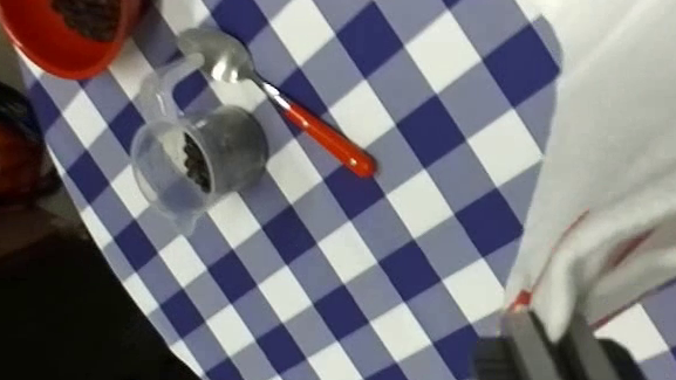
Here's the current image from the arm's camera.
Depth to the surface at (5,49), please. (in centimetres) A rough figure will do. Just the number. 206
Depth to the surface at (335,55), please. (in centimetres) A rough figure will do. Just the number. 68
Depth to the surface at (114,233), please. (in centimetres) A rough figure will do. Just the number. 89
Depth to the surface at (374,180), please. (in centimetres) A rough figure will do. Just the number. 69
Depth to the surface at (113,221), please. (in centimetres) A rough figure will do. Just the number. 88
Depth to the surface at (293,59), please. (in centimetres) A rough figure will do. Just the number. 70
